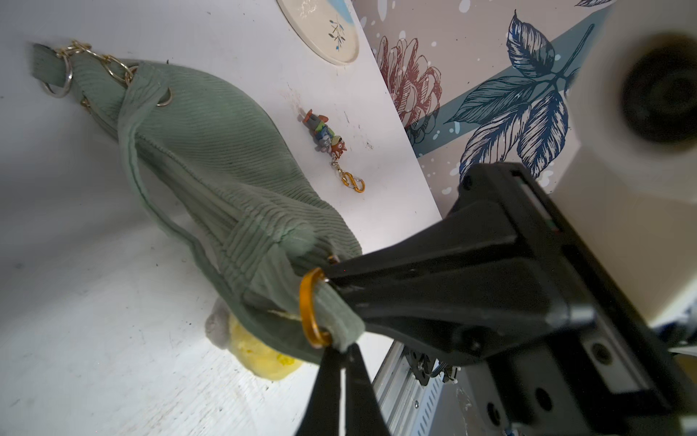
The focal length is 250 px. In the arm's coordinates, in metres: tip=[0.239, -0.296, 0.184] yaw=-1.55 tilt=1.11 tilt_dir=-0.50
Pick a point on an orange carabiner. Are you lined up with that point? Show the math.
Orange carabiner: pixel (310, 308)
Going straight down, the gripper lands at: (200, 340)
Offset right in the image ≈ -0.021 m (as if seen from straight overhead; perspective puts the point's pixel right of the landing spot)
Offset up in the image ≈ 0.013 m
Image right, in the arm's axes = (cos(yaw), sin(yaw)) = (cos(-1.55), sin(-1.55)) = (0.021, -1.000)
Image up, in the arm's axes = (-sin(yaw), cos(yaw)) = (1.000, 0.021)
Move = offset right · image right + offset up · image up = -0.021 · (0.021, -1.000) + 0.013 · (1.000, 0.021) = (0.013, 0.021) m
Goal = tip + move = (0.239, -0.296) + (0.013, 0.021) = (0.252, -0.275) m
Distance to move = √(0.013² + 0.021²) = 0.025 m
Lined up (within 0.02 m)? 0.025 ≥ 0.02, so no
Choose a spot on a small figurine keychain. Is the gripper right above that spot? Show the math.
Small figurine keychain: pixel (326, 136)
Going straight down, the gripper lands at: (200, 340)
Offset right in the image ≈ 0.111 m
Offset up in the image ≈ 0.257 m
Image right, in the arm's axes = (cos(yaw), sin(yaw)) = (cos(-1.55), sin(-1.55)) = (0.021, -1.000)
Image up, in the arm's axes = (-sin(yaw), cos(yaw)) = (1.000, 0.021)
Move = offset right · image right + offset up · image up = 0.111 · (0.021, -1.000) + 0.257 · (1.000, 0.021) = (0.259, -0.106) m
Goal = tip + move = (0.239, -0.296) + (0.259, -0.106) = (0.498, -0.402) m
Distance to move = √(0.259² + (-0.106)²) = 0.280 m
Lined up (within 0.02 m)? 0.280 ≥ 0.02, so no
